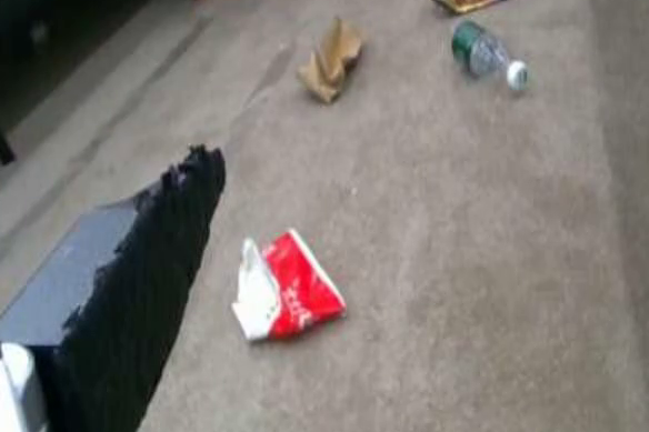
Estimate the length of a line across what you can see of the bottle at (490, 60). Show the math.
Physical span ≈ 15.3 cm
Edge pixels: (454, 28), (524, 90)
Span in pixels = √((524 - 454)² + (90 - 28)²) = 94 px
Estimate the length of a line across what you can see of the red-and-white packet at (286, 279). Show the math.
Physical span ≈ 11.2 cm
Edge pixels: (234, 302), (320, 265)
Span in pixels = √((320 - 234)² + (302 - 265)²) = 94 px
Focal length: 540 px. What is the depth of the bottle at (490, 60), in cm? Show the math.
Depth = focal length · physical span / span in pixels = 540 · 15.3 / 94 = 87.9 cm
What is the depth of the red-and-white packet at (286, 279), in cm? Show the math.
Depth = focal length · physical span / span in pixels = 540 · 11.2 / 94 = 64.3 cm
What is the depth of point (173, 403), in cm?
59.8
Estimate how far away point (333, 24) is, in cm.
105.3
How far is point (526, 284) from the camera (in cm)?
60.1
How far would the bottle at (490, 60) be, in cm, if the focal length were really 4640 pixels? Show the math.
Depth = focal length · physical span / span in pixels = 4640 · 15.3 / 94 = 755.2 cm
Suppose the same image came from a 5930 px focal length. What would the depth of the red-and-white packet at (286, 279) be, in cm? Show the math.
Depth = focal length · physical span / span in pixels = 5930 · 11.2 / 94 = 706.6 cm
